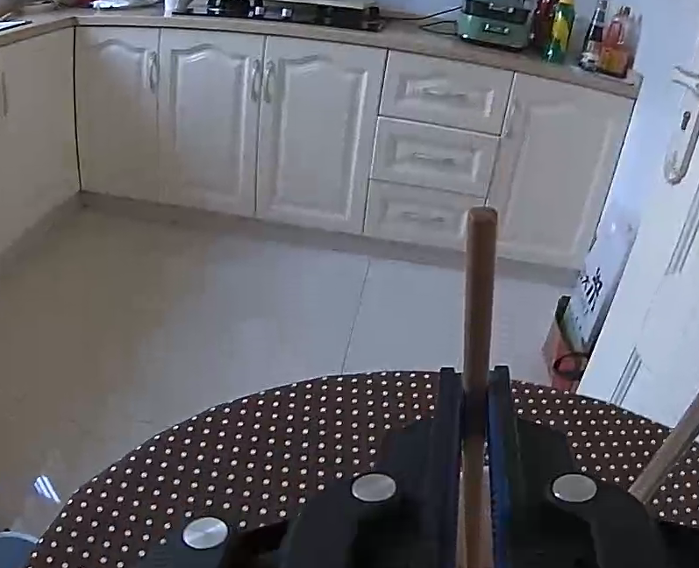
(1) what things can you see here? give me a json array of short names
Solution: ["cabinets", "drawers", "countertop", "stove", "green appliance", "bottles", "door", "bag", "polka-dot table", "wooden sticks", "gripper", "tiled floor"]
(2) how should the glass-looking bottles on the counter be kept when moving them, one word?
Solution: upright
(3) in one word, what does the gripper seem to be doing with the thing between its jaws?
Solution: holding
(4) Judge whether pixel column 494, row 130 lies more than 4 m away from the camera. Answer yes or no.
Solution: no
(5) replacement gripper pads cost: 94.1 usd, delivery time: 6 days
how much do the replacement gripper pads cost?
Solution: 94.1 usd
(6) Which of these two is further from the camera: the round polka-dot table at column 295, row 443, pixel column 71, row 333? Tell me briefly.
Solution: Looks like pixel column 71, row 333.
